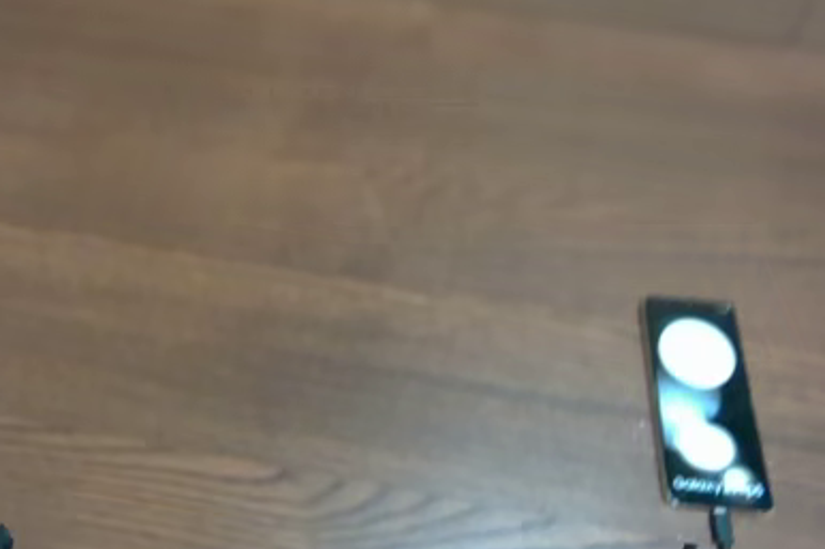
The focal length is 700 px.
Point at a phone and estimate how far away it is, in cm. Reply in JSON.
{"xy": [714, 473], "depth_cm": 47.4}
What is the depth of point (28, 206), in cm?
59.0
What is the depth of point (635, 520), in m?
0.459
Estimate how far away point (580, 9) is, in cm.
71.9
